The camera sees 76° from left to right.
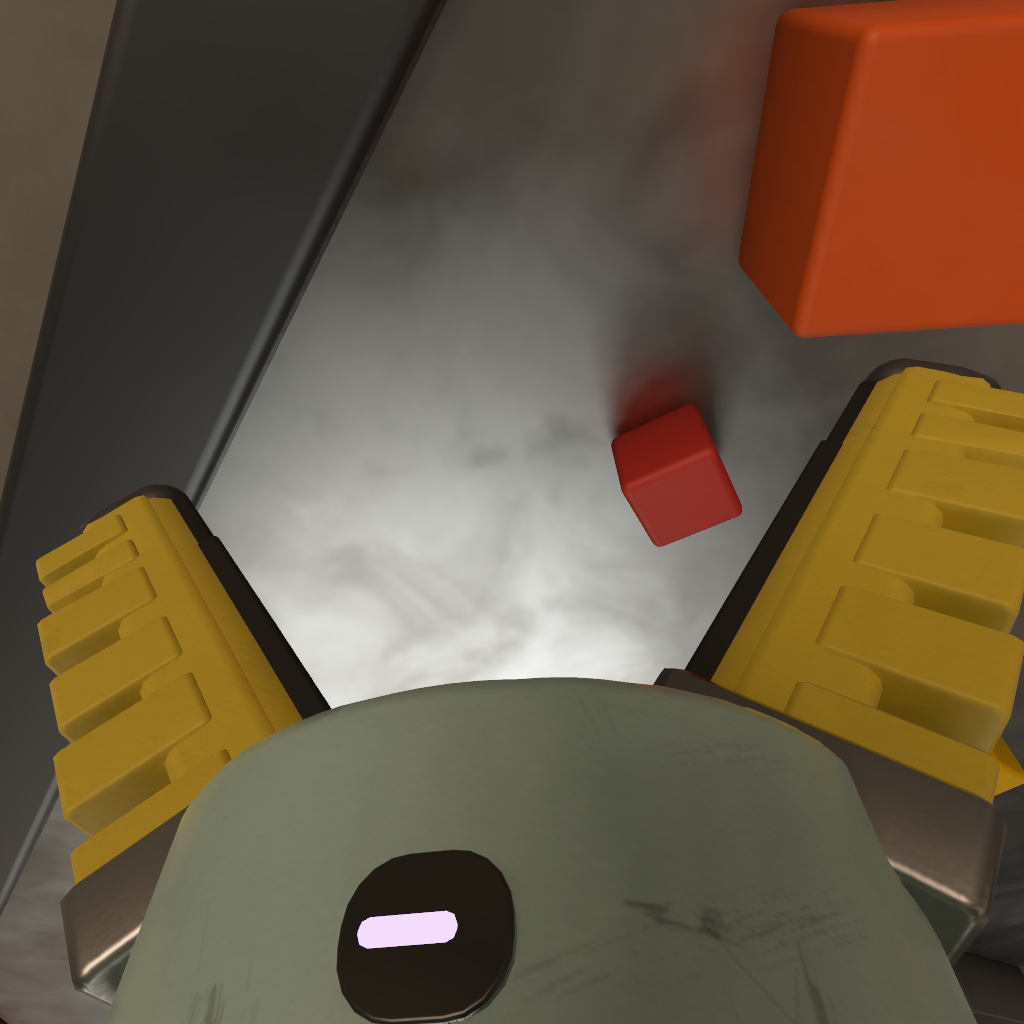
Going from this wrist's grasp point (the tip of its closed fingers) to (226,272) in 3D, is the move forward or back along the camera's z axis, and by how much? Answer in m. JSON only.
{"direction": "forward", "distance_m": 0.031}

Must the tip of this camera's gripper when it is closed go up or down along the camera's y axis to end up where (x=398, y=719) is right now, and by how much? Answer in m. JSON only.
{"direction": "down", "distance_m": 0.017}

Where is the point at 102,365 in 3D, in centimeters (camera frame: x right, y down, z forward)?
(-10.4, -3.7, 16.4)

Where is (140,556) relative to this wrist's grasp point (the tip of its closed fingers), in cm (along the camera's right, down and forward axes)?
(-5.6, 1.0, -2.2)

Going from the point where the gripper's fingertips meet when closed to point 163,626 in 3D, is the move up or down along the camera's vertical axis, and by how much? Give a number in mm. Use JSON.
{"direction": "down", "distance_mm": 18}

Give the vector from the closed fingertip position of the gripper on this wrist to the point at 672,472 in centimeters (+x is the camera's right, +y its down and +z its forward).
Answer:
(4.9, -0.9, 8.4)

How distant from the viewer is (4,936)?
0.544 meters

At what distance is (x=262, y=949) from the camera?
0.037 m

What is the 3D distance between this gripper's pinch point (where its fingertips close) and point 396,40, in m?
0.089

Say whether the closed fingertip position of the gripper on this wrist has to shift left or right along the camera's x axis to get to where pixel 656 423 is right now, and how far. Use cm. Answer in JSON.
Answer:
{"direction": "right", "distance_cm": 4.8}

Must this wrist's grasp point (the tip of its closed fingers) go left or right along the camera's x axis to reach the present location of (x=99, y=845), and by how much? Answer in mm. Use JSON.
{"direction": "left", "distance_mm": 40}

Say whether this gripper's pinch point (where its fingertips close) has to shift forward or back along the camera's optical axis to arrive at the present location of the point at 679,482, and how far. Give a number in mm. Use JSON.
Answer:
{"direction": "forward", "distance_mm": 87}

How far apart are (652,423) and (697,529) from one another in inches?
1.53

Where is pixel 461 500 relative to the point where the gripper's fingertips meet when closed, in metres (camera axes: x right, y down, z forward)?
(-0.020, -0.001, 0.128)

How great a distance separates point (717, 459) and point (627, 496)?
0.098ft

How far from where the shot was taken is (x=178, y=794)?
0.210ft

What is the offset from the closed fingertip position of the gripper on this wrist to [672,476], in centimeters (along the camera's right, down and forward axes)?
(4.9, -0.8, 8.5)

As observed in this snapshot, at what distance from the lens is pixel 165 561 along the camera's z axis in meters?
0.095

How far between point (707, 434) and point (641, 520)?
3.5 centimetres

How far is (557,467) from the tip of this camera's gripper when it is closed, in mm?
121
